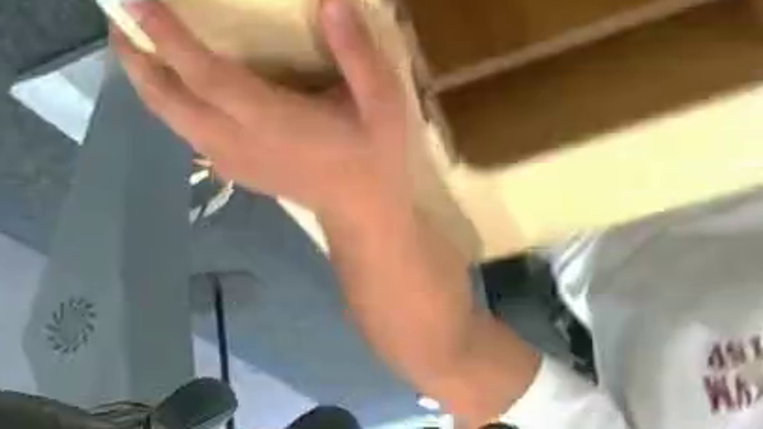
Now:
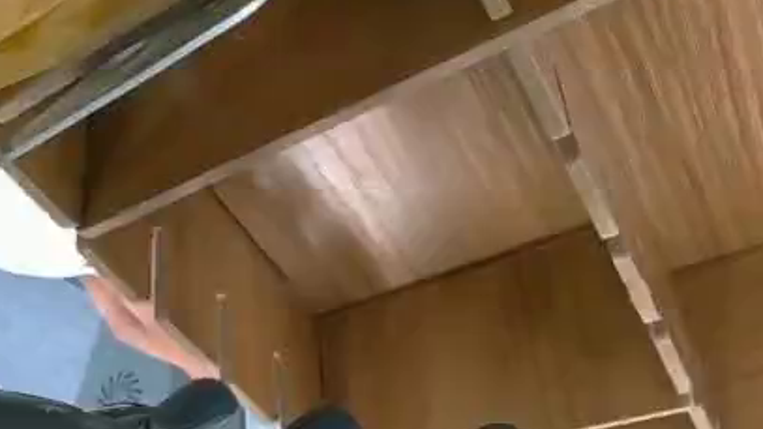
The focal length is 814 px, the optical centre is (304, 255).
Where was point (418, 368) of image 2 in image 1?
out of view
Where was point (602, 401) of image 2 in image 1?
out of view
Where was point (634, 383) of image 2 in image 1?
out of view
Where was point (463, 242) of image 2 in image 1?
out of view
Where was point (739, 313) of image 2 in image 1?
out of view
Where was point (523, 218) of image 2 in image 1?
out of view
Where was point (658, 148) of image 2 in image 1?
out of view
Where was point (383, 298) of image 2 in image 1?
out of view
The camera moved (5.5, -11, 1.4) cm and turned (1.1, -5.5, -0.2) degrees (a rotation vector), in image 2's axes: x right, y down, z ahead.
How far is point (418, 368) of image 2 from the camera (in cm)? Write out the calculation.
Same point in image 1: out of view, so can't triangulate
Depth by eye ≈ 22.8 cm
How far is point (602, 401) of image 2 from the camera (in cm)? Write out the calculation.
Same point in image 1: out of view, so can't triangulate
Depth by eye ≈ 19.9 cm
